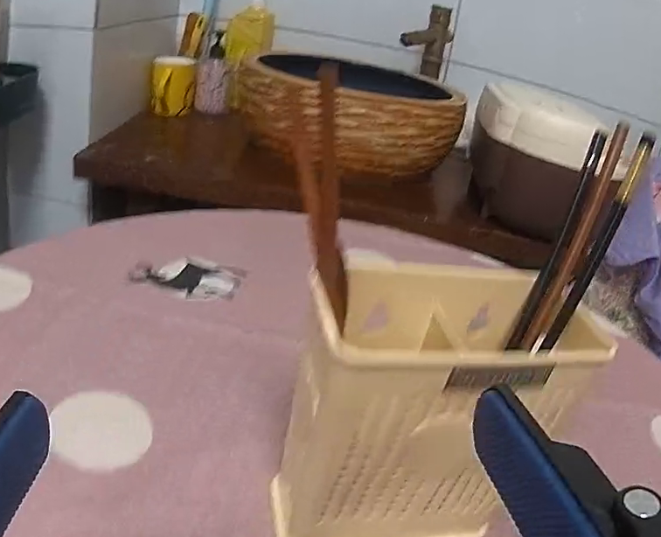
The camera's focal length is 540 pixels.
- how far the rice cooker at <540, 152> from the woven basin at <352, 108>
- The vector from the rice cooker at <540, 152> to the woven basin at <352, 108> has a length of 26 centimeters.
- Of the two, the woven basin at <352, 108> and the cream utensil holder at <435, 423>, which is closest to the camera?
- The woven basin at <352, 108> and the cream utensil holder at <435, 423> differ in depth, and the closer of them is the cream utensil holder.
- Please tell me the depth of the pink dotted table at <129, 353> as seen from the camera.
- The picture puts the pink dotted table at <129, 353> at a depth of 39 centimeters.
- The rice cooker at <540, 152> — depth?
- The camera sees the rice cooker at <540, 152> at a depth of 67 centimeters.
